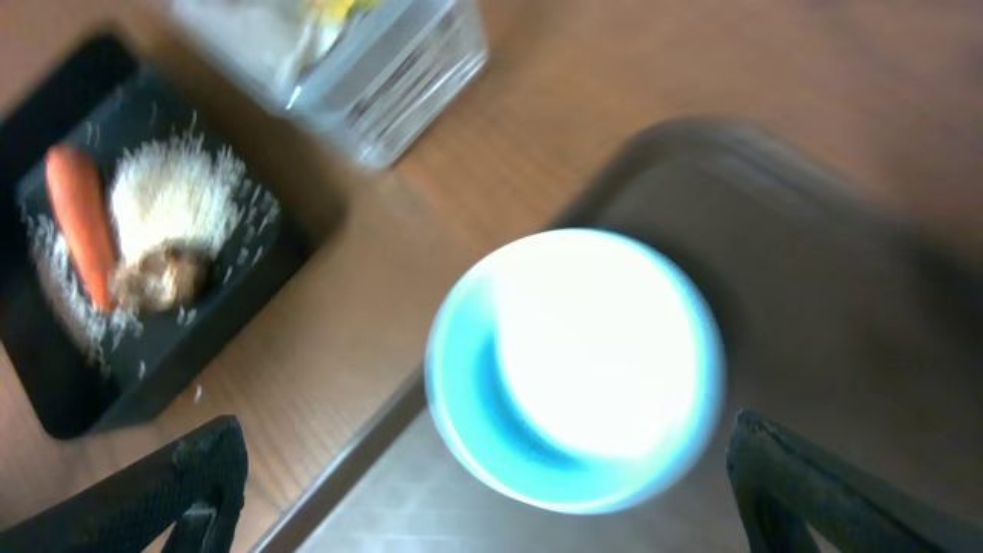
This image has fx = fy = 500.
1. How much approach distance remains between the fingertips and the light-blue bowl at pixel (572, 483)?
Approximately 0.092 meters.
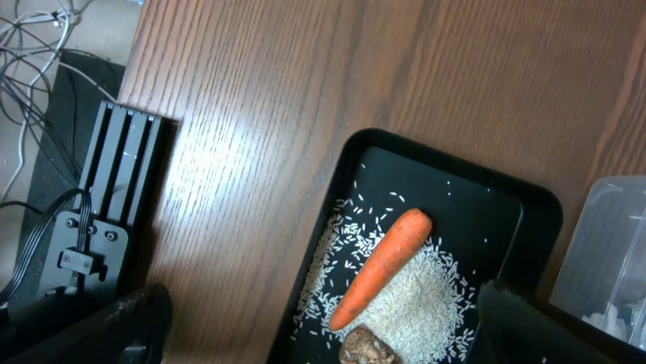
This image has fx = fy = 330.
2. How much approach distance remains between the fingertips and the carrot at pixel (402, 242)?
Approximately 0.156 meters.
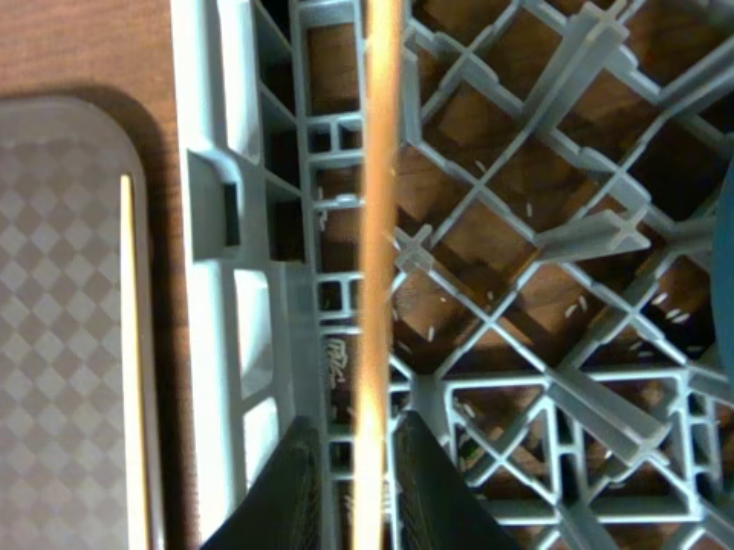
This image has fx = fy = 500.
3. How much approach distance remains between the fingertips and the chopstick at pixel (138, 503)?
Approximately 0.092 meters.
